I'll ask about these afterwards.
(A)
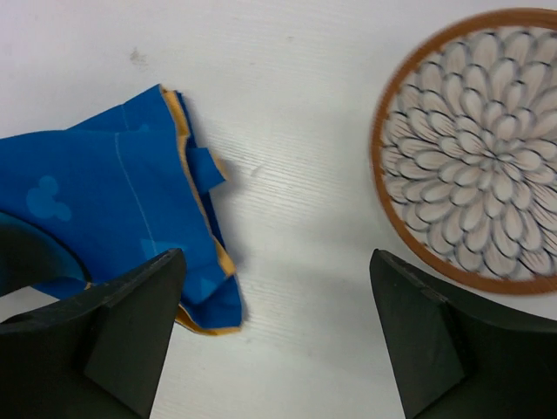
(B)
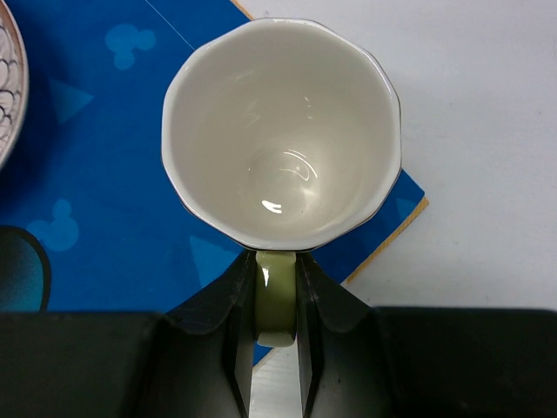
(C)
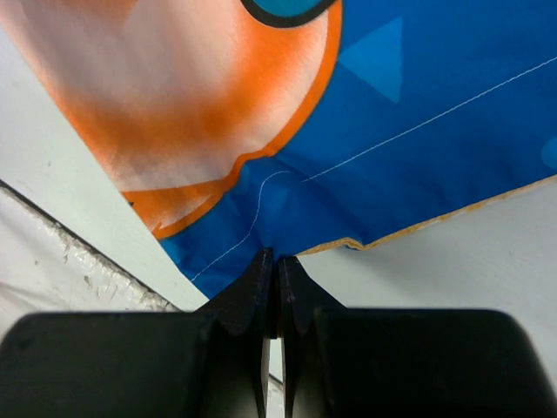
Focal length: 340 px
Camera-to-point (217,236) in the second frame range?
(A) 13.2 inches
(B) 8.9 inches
B
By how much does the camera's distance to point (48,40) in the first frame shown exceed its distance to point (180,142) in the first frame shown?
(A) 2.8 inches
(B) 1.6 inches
A
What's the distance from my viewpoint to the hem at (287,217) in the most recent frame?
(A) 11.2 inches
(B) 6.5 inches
B
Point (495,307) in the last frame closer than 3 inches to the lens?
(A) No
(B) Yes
A
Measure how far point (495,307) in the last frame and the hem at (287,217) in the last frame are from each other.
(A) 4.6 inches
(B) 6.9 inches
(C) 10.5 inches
A
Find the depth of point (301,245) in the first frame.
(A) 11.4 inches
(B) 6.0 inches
A
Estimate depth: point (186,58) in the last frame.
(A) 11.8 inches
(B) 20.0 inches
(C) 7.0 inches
C
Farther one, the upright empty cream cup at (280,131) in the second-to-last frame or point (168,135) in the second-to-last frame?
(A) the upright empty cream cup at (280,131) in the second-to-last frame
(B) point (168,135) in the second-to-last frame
A
